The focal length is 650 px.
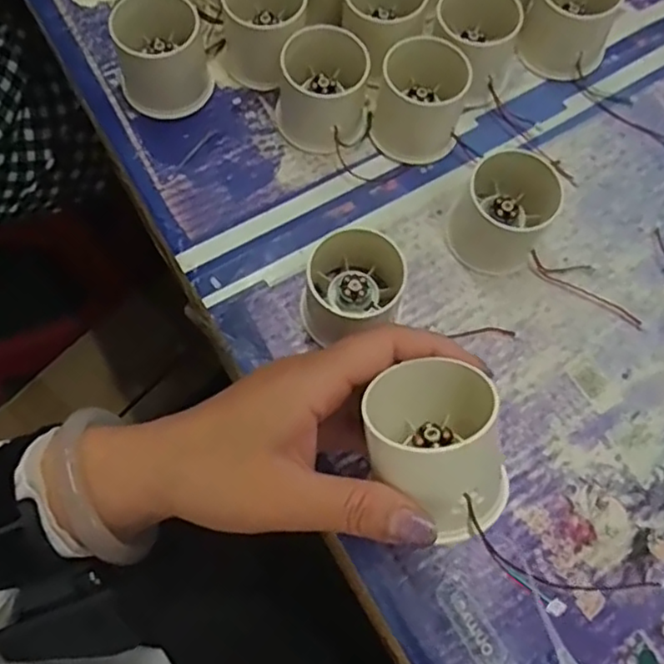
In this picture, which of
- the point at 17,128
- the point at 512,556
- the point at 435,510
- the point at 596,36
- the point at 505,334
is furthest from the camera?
the point at 17,128

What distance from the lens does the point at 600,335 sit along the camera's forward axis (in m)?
0.375

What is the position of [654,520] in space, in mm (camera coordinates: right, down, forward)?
(170, 100, 342)

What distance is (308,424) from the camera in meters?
0.253

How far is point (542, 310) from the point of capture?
379mm

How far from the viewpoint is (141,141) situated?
16.00 inches

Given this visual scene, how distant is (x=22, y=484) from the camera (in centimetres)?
26.8

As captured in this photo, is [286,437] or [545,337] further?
[545,337]

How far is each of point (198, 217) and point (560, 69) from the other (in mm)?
251

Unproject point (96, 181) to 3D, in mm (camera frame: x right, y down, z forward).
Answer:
(-235, -150, 646)

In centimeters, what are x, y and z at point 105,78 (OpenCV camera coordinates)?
(-14.6, -16.3, 41.8)

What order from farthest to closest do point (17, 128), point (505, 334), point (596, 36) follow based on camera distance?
point (17, 128), point (596, 36), point (505, 334)

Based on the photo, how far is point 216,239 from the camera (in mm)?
386

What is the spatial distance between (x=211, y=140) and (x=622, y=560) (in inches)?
13.24

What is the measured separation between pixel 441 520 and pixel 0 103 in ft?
1.698

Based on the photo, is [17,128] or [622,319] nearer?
[622,319]

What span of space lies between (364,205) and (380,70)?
7.7cm

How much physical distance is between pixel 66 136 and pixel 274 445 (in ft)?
1.550

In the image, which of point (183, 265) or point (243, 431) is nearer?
point (243, 431)

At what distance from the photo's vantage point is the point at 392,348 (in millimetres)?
261

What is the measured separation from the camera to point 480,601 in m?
0.325

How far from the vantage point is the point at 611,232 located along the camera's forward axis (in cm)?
39.7

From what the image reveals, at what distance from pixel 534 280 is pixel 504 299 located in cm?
2.3
